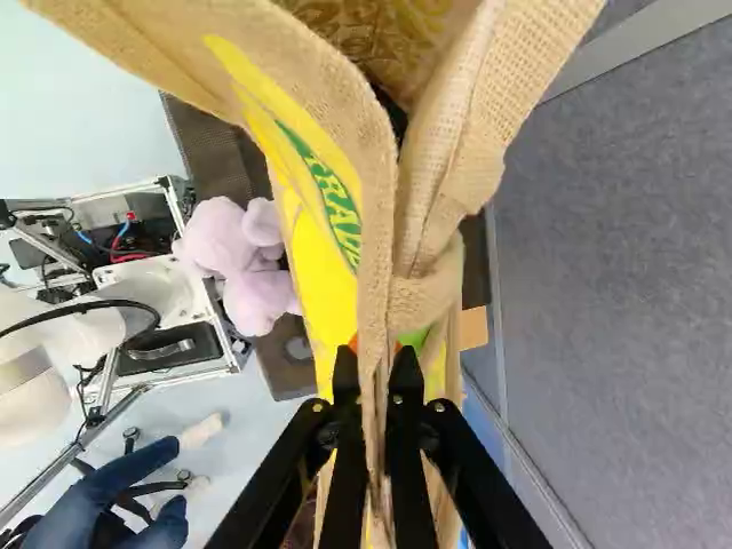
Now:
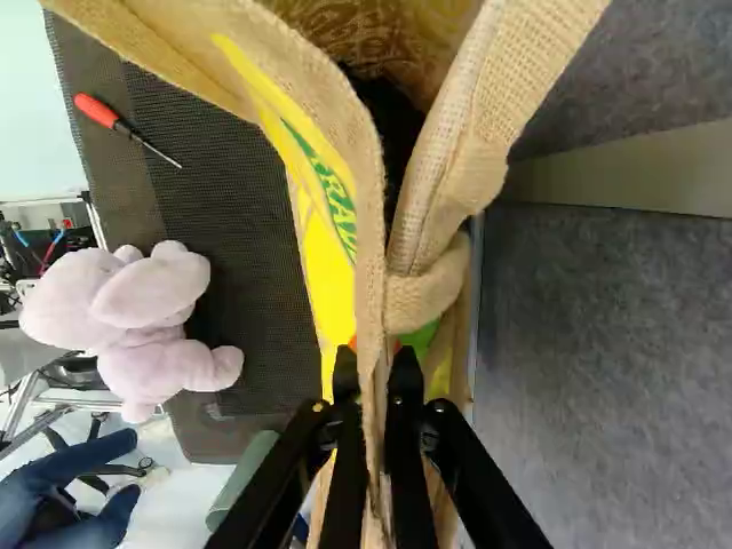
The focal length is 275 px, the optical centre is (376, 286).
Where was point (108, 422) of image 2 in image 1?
[141, 438]
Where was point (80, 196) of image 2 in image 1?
[157, 182]
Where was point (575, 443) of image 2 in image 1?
[583, 229]
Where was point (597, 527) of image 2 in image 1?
[606, 262]
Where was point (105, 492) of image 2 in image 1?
[145, 514]
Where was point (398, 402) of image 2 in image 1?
on the gripper
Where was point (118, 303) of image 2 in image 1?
[260, 223]
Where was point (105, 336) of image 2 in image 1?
[245, 256]
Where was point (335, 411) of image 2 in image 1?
on the gripper
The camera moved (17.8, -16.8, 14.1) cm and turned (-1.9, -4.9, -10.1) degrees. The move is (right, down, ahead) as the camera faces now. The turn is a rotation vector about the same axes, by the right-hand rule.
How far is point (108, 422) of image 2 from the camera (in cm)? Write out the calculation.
Same point in image 1: (141, 438)
Lens distortion: too large to triangulate
Estimated depth ~ 140.4 cm
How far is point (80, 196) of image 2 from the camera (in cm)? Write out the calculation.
Same point in image 1: (157, 182)
Lens distortion: too large to triangulate
Estimated depth ~ 51.7 cm
